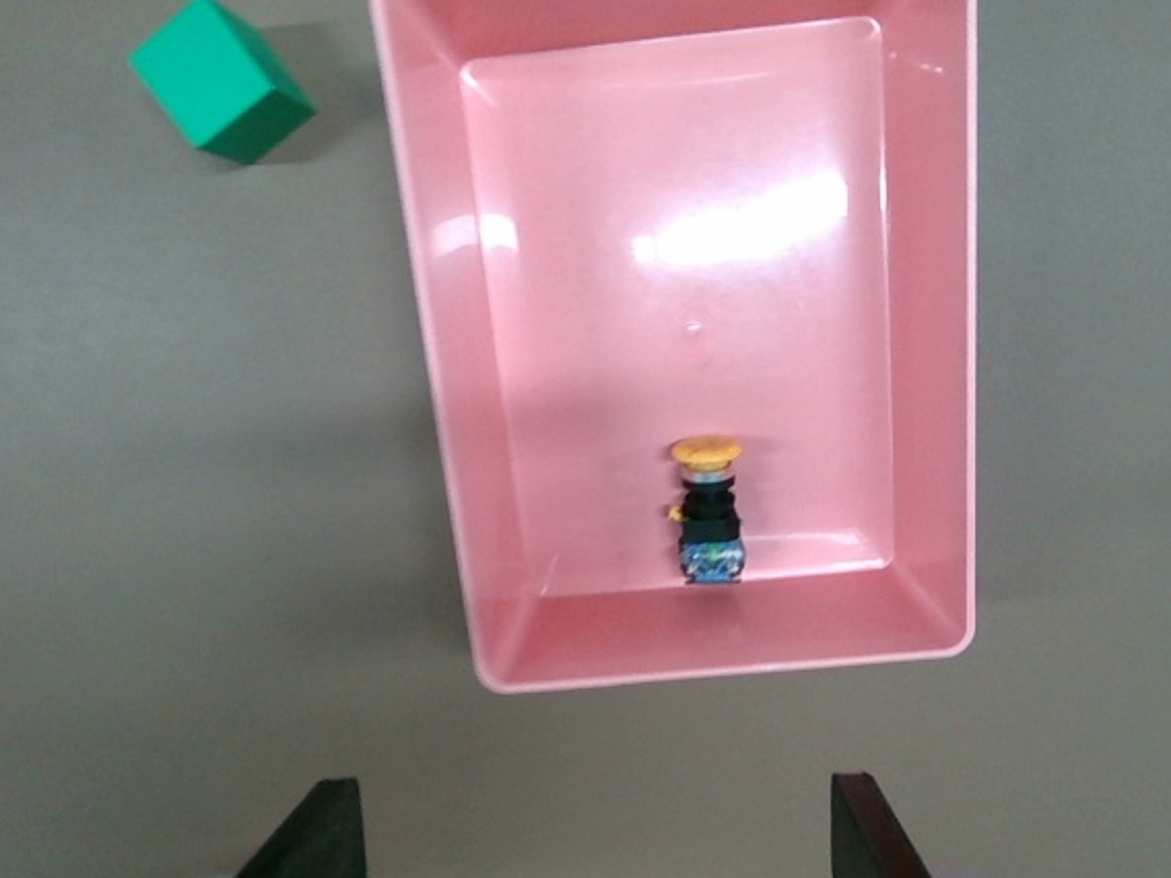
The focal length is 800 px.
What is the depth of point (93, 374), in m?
0.453
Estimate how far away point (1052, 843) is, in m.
0.524
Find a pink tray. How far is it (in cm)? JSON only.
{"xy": [689, 211], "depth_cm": 42.7}
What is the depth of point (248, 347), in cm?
44.9
